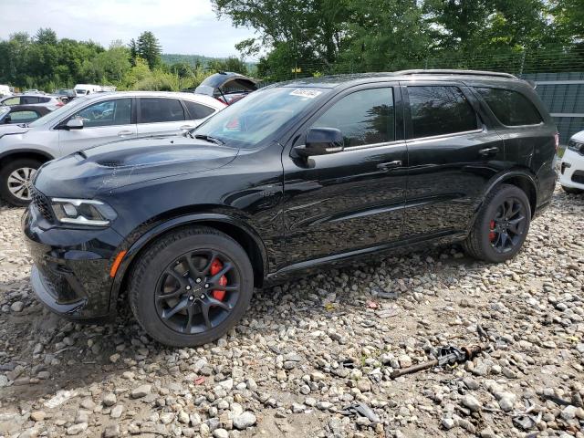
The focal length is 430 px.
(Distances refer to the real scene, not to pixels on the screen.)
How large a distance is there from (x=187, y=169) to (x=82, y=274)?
87 centimetres

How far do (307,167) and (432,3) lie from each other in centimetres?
1657

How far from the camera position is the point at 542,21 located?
16.9 m

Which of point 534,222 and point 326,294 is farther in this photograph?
point 534,222

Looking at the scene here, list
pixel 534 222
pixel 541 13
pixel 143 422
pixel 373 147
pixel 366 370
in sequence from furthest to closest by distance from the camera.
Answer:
pixel 541 13
pixel 534 222
pixel 373 147
pixel 366 370
pixel 143 422

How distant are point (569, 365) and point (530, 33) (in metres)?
18.3

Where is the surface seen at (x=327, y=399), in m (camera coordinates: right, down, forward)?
(0.20, 1.02, 2.43)

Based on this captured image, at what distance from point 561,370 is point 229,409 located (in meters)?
2.06

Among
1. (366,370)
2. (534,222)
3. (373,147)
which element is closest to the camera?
(366,370)

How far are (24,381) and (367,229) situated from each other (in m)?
2.50

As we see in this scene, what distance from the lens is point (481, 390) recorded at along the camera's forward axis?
8.20 ft

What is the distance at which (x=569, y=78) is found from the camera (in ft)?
39.4

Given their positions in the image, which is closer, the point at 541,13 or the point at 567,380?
the point at 567,380

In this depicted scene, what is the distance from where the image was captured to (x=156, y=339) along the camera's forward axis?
9.00 ft

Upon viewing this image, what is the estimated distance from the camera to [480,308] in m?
3.43

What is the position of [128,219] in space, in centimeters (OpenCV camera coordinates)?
(-95, 0, 249)

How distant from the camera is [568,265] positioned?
4.15m

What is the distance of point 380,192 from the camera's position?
335cm

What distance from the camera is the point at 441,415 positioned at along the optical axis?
7.57 feet

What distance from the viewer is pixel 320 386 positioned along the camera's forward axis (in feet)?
8.30

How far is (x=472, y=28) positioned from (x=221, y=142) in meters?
18.3

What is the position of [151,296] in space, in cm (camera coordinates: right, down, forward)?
(-85, 47, 262)

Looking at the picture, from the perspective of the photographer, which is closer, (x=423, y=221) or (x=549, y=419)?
(x=549, y=419)
